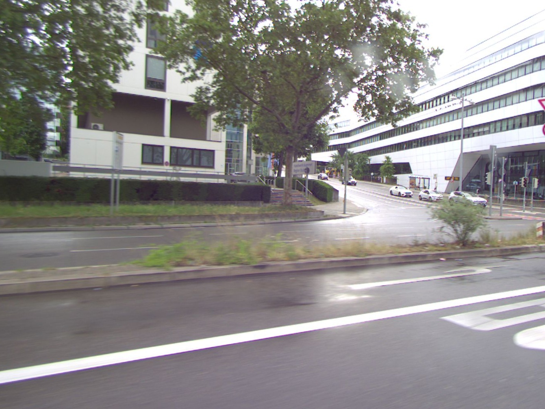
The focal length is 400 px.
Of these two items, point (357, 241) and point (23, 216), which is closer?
point (357, 241)

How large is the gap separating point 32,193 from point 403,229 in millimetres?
19697

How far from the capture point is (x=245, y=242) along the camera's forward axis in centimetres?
843

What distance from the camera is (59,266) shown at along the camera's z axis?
7.72 metres

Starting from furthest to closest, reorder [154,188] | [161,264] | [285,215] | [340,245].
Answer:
[154,188] → [285,215] → [340,245] → [161,264]

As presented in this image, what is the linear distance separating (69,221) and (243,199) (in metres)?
13.3

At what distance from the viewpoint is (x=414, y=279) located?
23.8ft

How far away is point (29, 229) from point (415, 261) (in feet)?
46.8

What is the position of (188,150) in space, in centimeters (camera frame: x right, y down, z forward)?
(-742, -469, 3663)

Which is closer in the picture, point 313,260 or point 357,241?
point 313,260

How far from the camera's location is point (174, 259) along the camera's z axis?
7.50 metres

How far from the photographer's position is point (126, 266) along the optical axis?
24.1ft

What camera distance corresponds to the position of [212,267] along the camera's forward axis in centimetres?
726

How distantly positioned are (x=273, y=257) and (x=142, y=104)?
3189 centimetres

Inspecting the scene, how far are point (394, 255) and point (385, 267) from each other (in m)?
0.63

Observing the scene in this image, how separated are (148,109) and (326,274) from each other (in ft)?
106

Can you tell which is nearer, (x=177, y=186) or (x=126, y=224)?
(x=126, y=224)

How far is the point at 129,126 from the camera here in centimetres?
3607

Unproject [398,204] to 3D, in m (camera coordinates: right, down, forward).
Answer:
(13.17, 0.02, 40.65)

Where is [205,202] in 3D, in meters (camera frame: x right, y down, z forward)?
(-3.67, -0.10, 22.67)

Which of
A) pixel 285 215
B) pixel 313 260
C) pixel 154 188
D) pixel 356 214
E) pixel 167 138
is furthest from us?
pixel 167 138

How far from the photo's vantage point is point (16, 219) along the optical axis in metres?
16.3

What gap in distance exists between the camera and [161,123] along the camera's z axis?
37.1 meters
